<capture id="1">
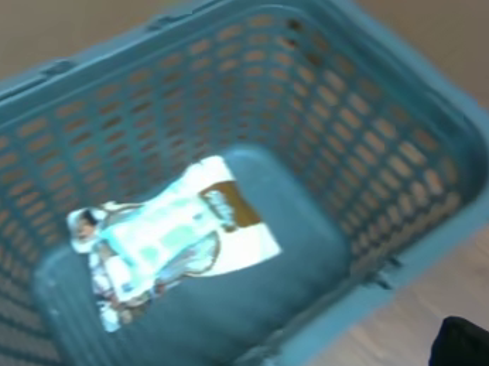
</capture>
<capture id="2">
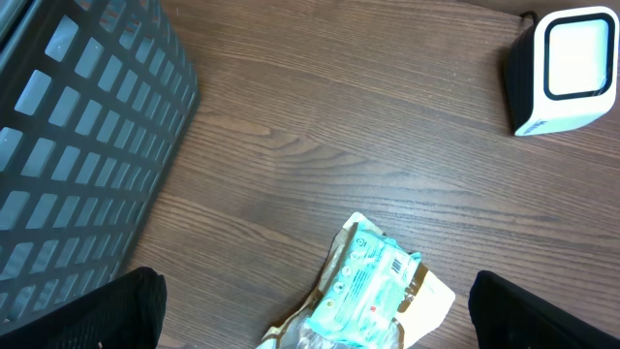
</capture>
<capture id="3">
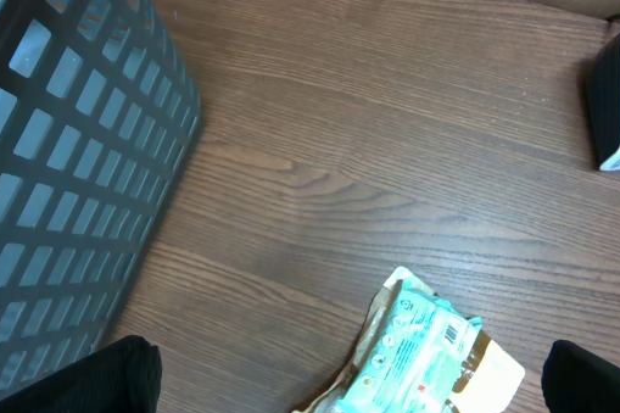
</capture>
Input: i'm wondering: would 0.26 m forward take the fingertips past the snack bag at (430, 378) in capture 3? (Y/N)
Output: Y
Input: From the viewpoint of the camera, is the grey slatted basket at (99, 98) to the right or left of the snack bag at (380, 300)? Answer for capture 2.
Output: left
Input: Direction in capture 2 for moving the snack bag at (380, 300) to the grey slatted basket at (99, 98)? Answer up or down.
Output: up
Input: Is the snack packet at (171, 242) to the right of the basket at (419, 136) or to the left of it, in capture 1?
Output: left
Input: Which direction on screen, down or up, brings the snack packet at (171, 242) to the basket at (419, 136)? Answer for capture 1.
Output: up
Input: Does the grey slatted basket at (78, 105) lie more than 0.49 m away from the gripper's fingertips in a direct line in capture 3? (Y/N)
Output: N
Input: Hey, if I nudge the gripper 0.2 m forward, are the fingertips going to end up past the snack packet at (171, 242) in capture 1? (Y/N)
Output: N
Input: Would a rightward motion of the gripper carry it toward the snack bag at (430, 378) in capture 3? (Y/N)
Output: Y
